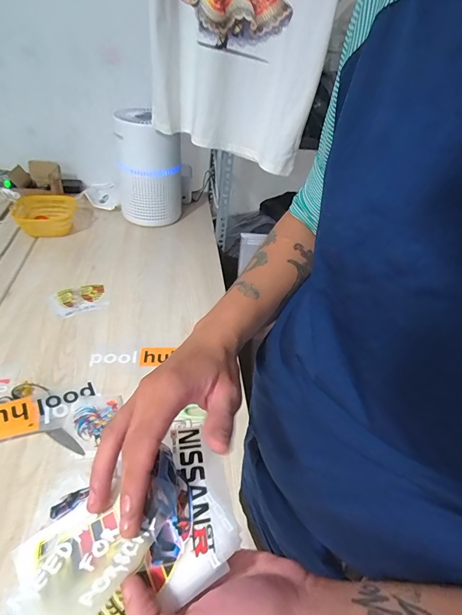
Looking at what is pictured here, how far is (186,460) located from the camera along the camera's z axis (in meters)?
0.268

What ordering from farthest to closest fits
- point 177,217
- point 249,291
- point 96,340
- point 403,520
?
point 177,217 → point 96,340 → point 249,291 → point 403,520

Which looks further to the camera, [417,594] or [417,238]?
[417,594]

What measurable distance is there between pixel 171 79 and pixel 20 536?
0.946m

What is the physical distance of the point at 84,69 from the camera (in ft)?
3.396

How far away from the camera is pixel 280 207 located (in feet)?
4.764

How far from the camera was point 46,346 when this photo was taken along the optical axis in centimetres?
72.1

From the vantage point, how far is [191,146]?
3.753ft

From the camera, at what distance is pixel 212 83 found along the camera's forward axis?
81.5 cm

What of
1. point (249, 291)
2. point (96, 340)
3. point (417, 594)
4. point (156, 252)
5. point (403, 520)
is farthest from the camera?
point (156, 252)

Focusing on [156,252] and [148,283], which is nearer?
[148,283]

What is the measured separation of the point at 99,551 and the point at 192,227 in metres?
1.029

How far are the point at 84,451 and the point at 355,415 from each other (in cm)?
48.5

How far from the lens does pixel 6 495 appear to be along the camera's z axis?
50.6 centimetres

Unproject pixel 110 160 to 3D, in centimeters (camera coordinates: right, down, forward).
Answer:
(-47.3, -58.1, 138.6)

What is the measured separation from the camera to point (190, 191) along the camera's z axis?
127.8 centimetres

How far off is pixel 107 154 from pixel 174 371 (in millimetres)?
1359

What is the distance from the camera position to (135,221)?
3.742 feet

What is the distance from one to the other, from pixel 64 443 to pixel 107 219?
0.777m

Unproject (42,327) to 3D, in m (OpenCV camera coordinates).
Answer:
(-0.409, 0.043, 0.763)

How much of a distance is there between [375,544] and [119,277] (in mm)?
812

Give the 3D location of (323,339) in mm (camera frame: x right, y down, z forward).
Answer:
(69, 24, 264)

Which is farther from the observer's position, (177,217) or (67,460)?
(177,217)
